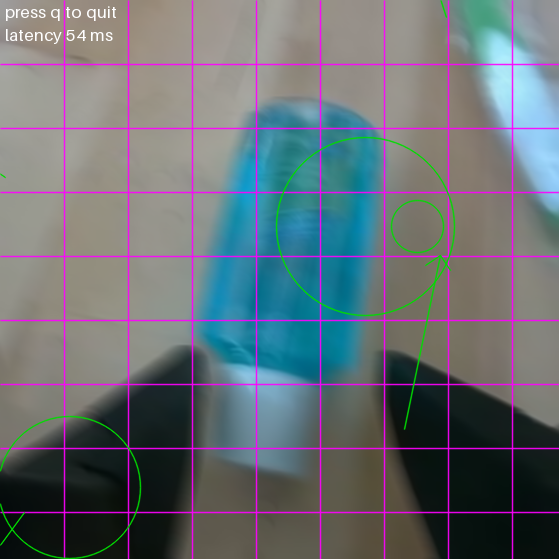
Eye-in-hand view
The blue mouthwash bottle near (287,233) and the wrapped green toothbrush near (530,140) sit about 7.6cm from each other.
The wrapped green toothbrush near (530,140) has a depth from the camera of 13.5cm.
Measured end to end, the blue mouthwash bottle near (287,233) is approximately 8.8cm.
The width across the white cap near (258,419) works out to 2.3cm.
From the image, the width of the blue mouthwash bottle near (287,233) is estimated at 3.5cm.
